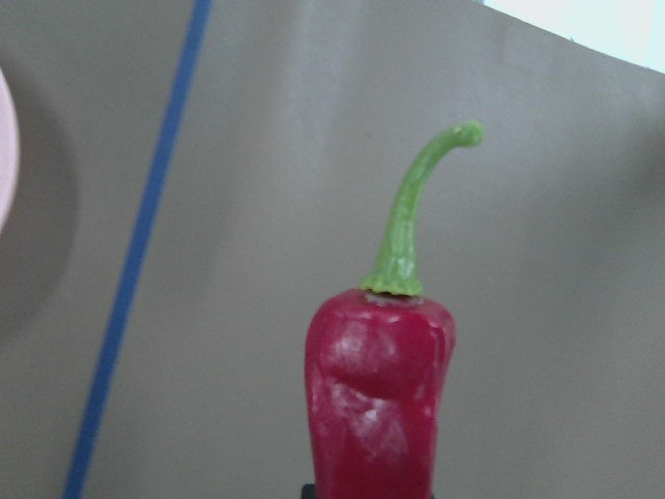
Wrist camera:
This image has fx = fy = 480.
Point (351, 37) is 0.0 centimeters above the table.
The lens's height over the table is 30.1 centimeters.
